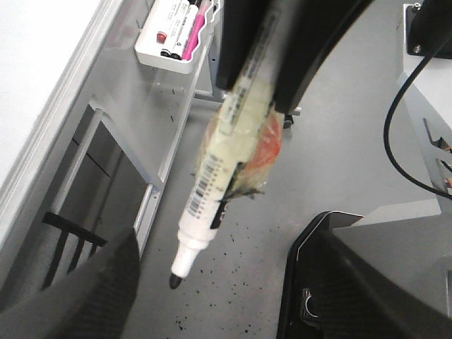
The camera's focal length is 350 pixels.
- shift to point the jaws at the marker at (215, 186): 0.3 cm to the left, then 1.8 cm up
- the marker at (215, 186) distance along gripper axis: 1.4 cm
